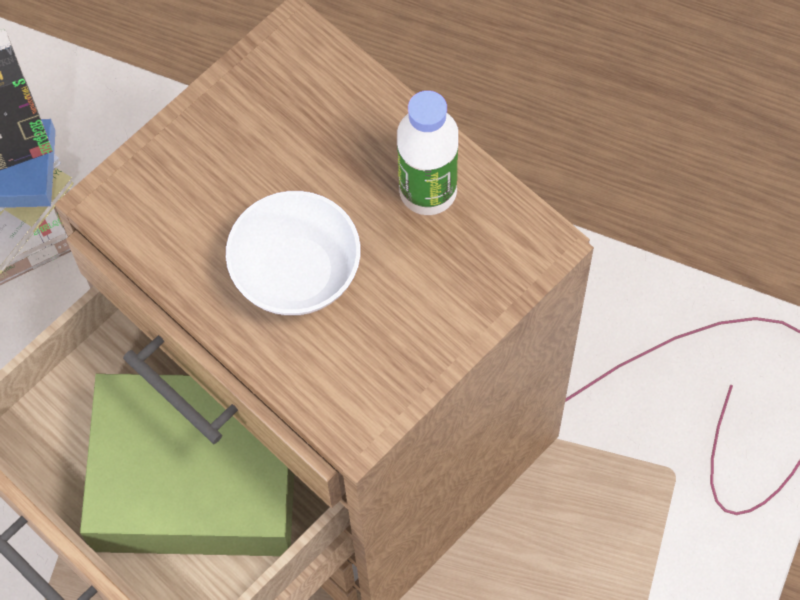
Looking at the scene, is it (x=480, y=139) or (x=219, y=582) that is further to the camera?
(x=480, y=139)

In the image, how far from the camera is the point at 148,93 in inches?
86.64

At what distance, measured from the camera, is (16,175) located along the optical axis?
207.1cm

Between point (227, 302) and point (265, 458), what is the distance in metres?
0.157

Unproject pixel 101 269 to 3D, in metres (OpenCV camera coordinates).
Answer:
(-0.253, -0.026, 1.596)

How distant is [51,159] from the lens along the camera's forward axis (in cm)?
209.6

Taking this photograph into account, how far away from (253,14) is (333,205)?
156.9cm

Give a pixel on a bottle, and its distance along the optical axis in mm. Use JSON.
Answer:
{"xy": [427, 155], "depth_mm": 1496}

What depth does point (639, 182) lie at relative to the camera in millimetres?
2931

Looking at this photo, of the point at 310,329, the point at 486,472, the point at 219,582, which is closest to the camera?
the point at 310,329

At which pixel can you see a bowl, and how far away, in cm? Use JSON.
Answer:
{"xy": [293, 253], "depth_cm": 157.5}

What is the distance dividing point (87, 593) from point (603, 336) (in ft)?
2.302

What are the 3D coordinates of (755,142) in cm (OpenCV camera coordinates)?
(55.7, -24.7, 295.5)

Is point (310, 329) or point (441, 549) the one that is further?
point (441, 549)

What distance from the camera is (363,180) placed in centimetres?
160.5

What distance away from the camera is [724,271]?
2.870 m

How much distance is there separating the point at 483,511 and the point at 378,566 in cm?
24.1

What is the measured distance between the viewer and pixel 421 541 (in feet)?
6.057

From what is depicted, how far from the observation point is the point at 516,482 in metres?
2.008
